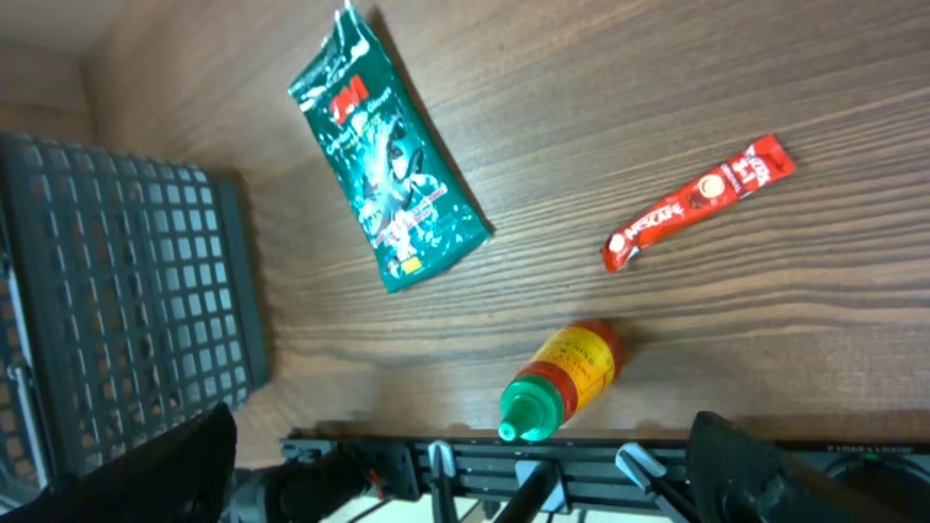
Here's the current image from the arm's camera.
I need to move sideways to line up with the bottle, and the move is 3 inches right.
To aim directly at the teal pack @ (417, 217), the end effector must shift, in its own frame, down.
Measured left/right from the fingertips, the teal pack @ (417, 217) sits 2 inches left.
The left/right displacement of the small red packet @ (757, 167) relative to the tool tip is 8 inches right.
